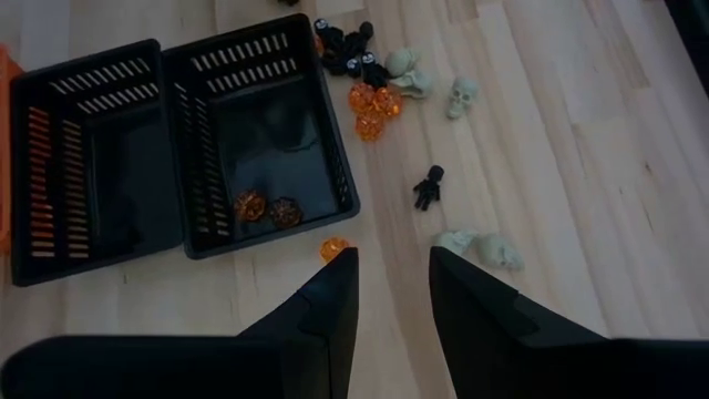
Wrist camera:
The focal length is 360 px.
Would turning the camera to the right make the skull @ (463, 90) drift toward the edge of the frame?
no
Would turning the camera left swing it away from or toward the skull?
away from
